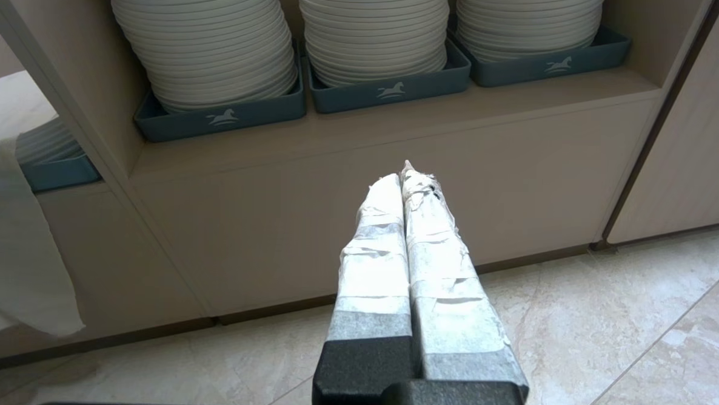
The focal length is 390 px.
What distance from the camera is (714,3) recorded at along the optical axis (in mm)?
503

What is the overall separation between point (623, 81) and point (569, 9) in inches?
5.80

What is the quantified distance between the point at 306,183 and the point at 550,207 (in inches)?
18.10

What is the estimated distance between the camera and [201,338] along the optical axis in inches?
31.61

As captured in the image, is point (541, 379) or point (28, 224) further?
point (541, 379)

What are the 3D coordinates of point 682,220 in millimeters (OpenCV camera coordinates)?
(696, 39, 799)

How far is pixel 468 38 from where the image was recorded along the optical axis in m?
0.652

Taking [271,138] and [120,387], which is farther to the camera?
[120,387]

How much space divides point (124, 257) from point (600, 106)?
0.800m

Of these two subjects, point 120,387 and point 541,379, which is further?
point 120,387

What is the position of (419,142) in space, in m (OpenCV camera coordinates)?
(0.091, -0.090, 0.580)

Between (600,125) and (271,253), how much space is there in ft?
1.943

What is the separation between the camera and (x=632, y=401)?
63.8 centimetres

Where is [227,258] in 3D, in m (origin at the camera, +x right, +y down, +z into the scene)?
(-0.232, 0.100, 0.685)

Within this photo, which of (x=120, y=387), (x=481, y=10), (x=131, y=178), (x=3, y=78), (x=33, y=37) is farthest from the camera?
(x=120, y=387)

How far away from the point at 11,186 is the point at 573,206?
902mm

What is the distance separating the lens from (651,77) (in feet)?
1.935

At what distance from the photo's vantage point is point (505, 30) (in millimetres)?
606

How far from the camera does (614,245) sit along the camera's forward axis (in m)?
0.850

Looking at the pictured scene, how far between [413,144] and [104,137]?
42.2 centimetres

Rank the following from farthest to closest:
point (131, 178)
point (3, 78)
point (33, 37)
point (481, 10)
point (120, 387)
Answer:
point (120, 387), point (3, 78), point (481, 10), point (131, 178), point (33, 37)

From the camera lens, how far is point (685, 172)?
70.1cm

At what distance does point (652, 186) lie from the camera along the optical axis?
2.317ft
